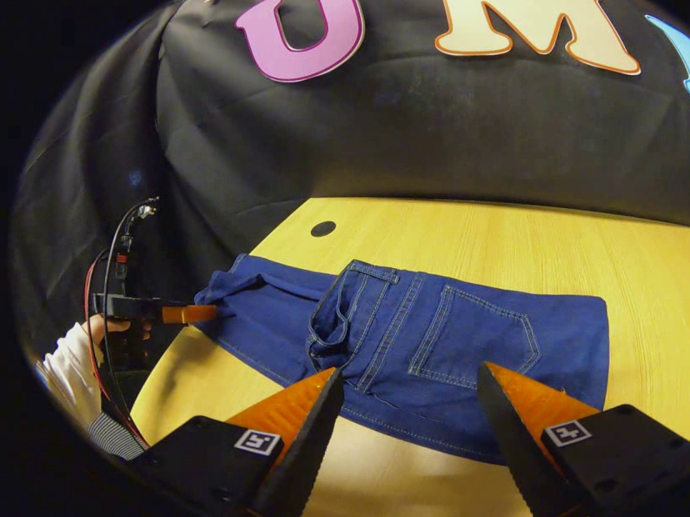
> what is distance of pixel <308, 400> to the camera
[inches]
Close to 4.5 inches.
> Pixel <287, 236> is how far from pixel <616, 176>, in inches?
roughly 28.6 inches
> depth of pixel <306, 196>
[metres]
Maybe 0.703 metres.
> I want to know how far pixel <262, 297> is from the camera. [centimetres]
Looks like 43.2 centimetres.
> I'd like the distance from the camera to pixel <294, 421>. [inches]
Somewhere near 3.7 inches.
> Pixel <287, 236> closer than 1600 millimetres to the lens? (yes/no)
yes
